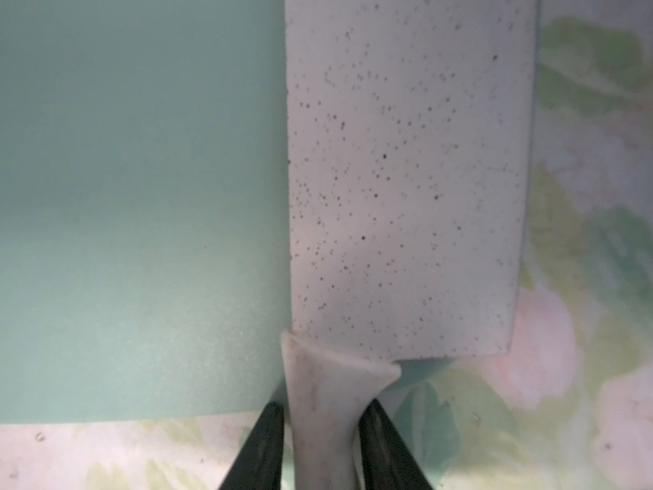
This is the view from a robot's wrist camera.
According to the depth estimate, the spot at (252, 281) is 91mm from the camera.
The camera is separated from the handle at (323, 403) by 80mm.
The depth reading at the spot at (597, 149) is 86mm.
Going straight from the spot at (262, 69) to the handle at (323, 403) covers 95mm.
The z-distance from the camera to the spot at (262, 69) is 83mm.
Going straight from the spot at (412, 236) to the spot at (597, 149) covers 58mm.
